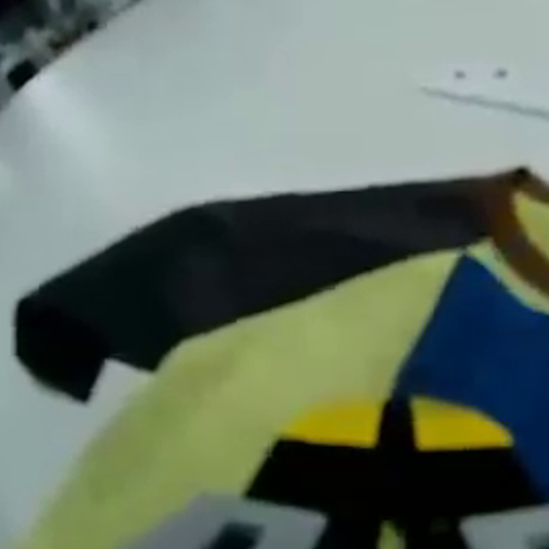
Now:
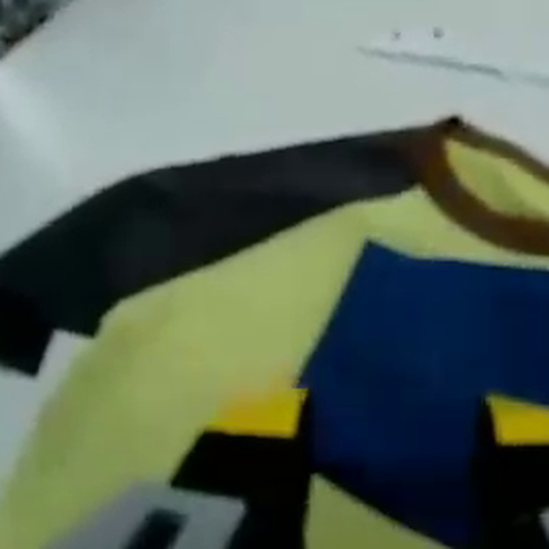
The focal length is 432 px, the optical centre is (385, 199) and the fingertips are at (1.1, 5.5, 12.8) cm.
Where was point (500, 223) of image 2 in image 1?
out of view
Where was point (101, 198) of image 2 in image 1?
[159, 227]
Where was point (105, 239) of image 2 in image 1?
[163, 272]
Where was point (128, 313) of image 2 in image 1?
[191, 353]
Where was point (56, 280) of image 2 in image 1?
[115, 312]
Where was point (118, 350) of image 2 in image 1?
[179, 389]
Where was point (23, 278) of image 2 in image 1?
[84, 307]
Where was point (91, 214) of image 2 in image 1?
[149, 244]
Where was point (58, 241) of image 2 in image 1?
[115, 270]
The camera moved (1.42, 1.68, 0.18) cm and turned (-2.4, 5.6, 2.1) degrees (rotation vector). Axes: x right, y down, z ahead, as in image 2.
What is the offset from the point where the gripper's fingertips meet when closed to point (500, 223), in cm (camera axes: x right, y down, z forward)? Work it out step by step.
In image 1: out of view, so can't triangulate
Depth by eye ≈ 19.3 cm
Right of the camera ≈ 5.3 cm
Down from the camera ≈ 1.1 cm
Offset = (right, down, depth) − fingertips = (5.3, 1.1, 19.3) − (1.1, 5.5, 12.8) = (4.2, -4.4, 6.5) cm
If I closed now, would that point be between the fingertips? no
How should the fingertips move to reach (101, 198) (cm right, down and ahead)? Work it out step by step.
In image 1: (159, 227)
Lens distortion: too large to triangulate
Depth by eye ≈ 25.9 cm
Right of the camera ≈ -20.1 cm
Down from the camera ≈ -0.1 cm
Offset = (right, down, depth) − fingertips = (-20.1, -0.1, 25.9) − (1.1, 5.5, 12.8) = (-21.2, -5.6, 13.1) cm
If I closed now, would that point be between the fingertips? no
